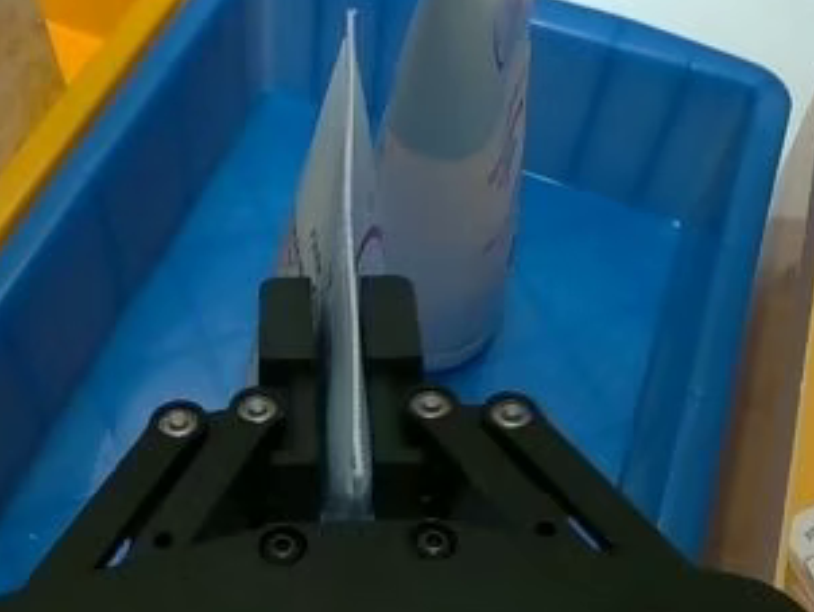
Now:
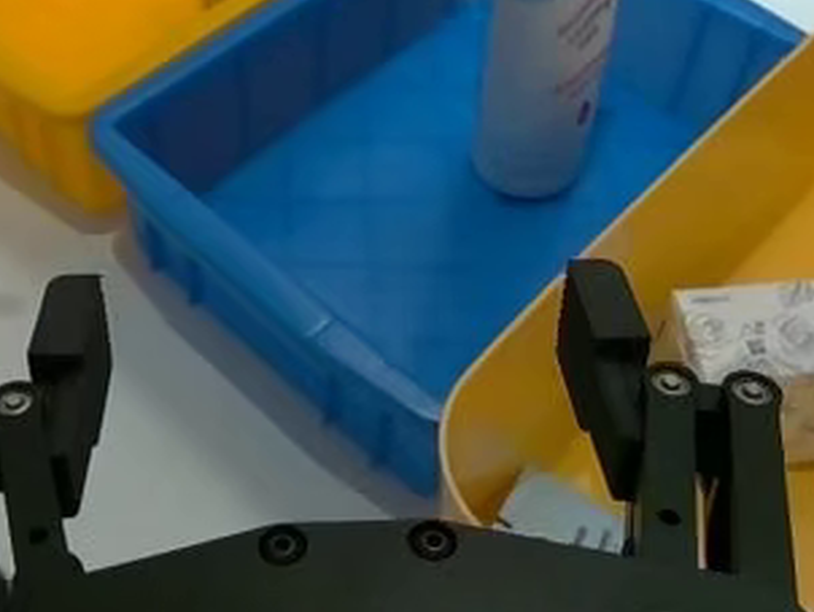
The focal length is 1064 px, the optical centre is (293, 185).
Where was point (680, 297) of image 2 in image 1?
[791, 536]
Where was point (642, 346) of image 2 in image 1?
on the gripper
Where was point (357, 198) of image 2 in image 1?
hidden
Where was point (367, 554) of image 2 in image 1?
on the gripper
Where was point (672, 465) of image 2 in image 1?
on the gripper
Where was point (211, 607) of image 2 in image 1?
on the gripper
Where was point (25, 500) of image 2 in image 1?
on the gripper
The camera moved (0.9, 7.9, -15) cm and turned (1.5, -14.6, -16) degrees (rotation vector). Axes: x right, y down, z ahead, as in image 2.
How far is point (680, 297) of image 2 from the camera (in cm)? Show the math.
In image 1: (791, 536)
Lens distortion: small
Without the rotation = (791, 536) rotated by (-1.5, 14.6, 16) degrees = (1028, 814)
Disparity in y = 814 − 297 = 517 px
Pixels from centre = 814 − 185 = 629 px
Depth = (focal length × move down − pixels from centre × move ahead) / disparity = (1064 × 7.9 − 629 × (-15)) / 517 = (8405.6 − (-9435)) / 517 = 17840.6 / 517 = 34.5 cm
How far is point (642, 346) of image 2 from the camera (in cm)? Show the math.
In image 1: it moves with the camera, so can't triangulate
Depth ≈ 15.8 cm
